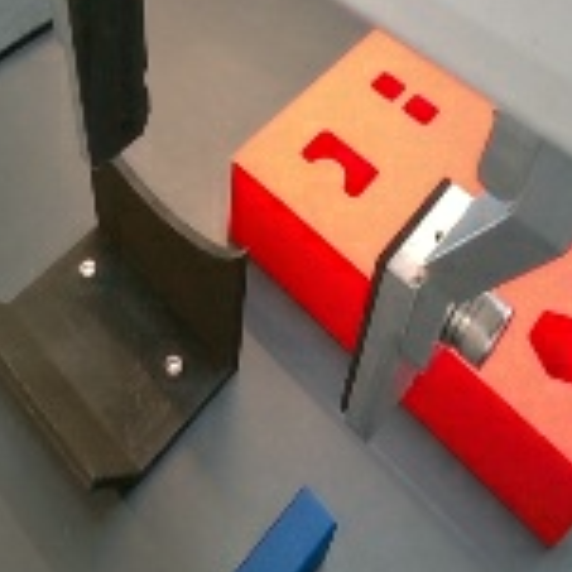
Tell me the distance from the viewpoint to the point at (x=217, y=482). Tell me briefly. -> Looks like 30.5cm.
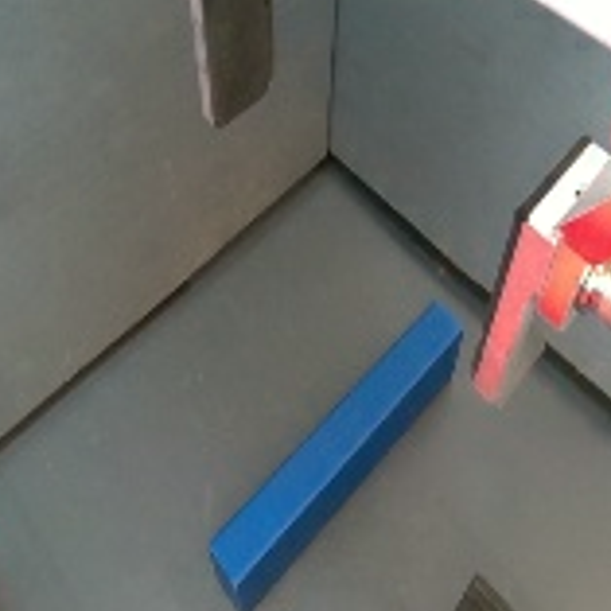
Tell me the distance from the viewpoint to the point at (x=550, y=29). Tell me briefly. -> Looks like 34.1cm.
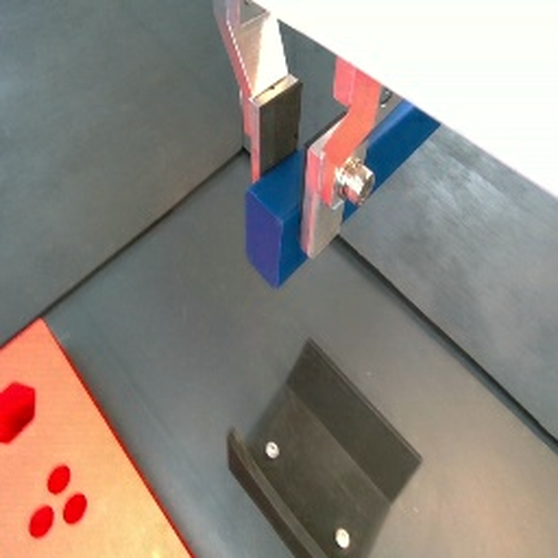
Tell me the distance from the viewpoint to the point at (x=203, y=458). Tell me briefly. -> Looks like 29.5cm.
